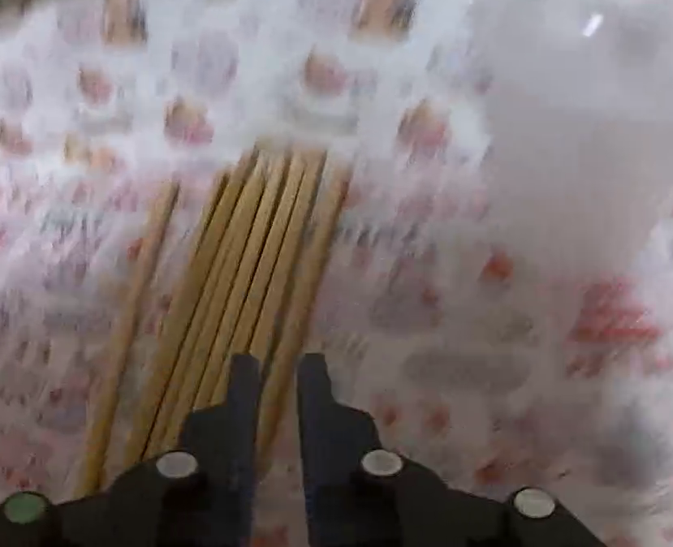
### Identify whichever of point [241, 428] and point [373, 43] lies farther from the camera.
point [373, 43]

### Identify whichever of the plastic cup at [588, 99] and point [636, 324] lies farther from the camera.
point [636, 324]

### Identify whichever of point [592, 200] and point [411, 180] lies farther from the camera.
point [411, 180]

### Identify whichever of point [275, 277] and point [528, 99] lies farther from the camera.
point [275, 277]

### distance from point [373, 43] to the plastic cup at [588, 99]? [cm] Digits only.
12.2

